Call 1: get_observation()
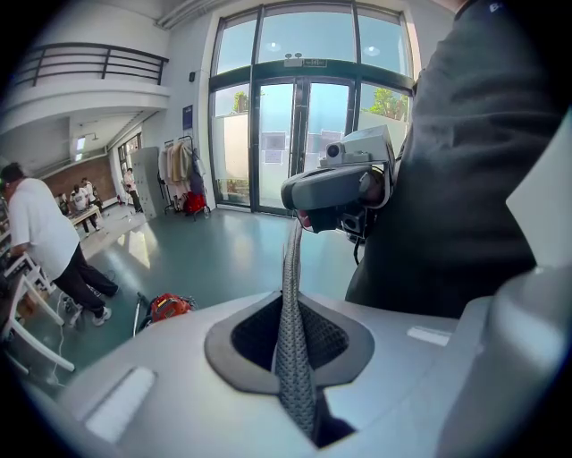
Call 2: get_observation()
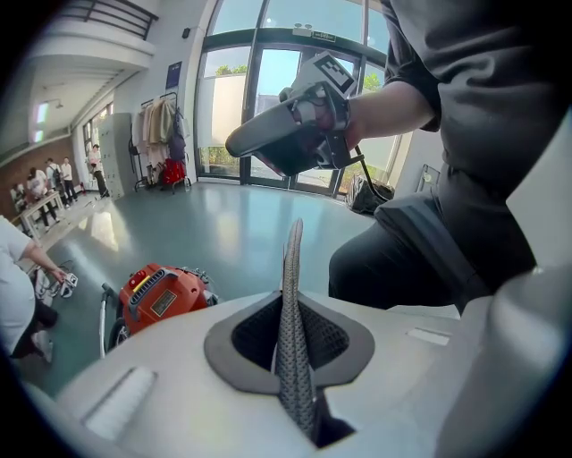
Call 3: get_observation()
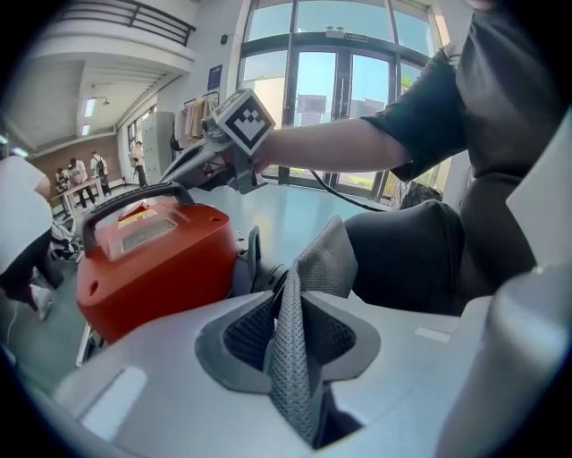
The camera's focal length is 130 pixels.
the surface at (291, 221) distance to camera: 1.2 metres
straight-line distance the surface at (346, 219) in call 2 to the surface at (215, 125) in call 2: 2.5 metres
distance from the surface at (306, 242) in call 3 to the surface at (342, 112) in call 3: 1.9 metres
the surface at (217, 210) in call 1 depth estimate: 2.6 metres
